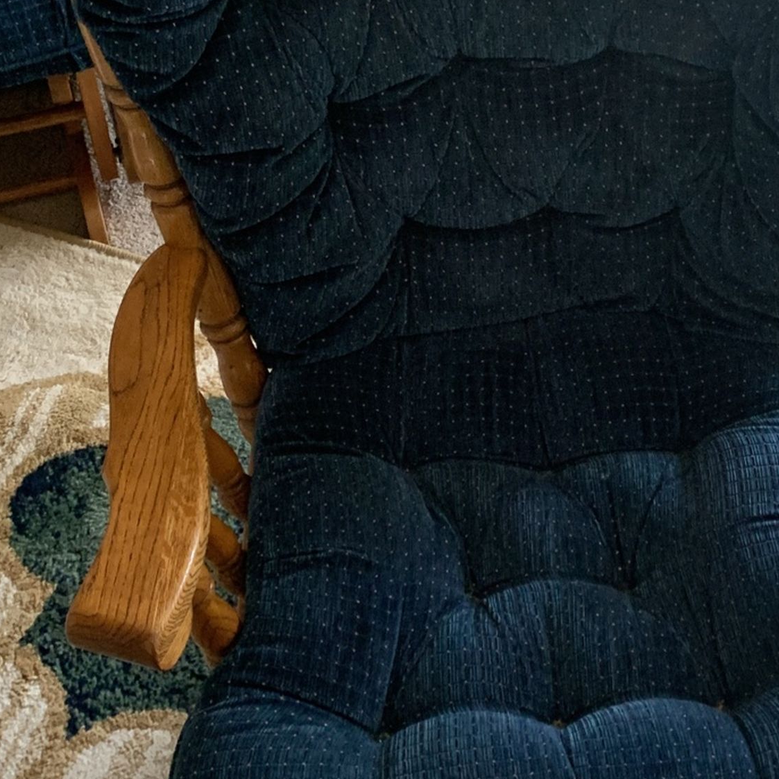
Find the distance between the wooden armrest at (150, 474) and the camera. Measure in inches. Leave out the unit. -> 46
